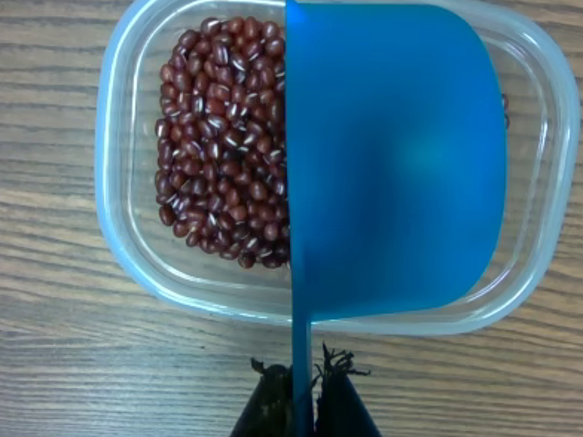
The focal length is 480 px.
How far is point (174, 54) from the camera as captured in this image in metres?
0.174

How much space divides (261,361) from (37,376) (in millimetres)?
115

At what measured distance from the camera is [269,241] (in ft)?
0.625

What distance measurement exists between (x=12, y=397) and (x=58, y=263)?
0.256 ft

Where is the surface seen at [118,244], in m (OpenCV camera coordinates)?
(-0.058, 0.009, 0.165)

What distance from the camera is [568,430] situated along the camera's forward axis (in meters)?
0.260

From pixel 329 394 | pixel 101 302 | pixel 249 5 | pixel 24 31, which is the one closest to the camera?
pixel 329 394

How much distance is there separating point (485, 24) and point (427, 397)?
0.191 meters

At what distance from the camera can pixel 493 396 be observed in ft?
0.840

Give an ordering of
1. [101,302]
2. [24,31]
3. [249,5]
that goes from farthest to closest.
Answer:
[101,302] > [24,31] > [249,5]

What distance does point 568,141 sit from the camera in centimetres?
15.6

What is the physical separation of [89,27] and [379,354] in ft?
0.689

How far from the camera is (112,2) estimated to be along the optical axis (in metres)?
0.217

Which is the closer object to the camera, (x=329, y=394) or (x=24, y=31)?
(x=329, y=394)

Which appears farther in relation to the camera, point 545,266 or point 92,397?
point 92,397

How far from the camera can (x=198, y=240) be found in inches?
7.60

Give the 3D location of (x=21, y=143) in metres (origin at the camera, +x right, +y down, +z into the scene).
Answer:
(-0.125, -0.035, 0.230)

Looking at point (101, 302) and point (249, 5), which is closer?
point (249, 5)

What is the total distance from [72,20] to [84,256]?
0.358 ft

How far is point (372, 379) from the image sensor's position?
0.254m

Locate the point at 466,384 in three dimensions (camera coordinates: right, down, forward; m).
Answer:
(0.094, 0.089, 0.255)

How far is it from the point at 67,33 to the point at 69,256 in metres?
0.104

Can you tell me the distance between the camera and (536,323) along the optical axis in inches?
9.75
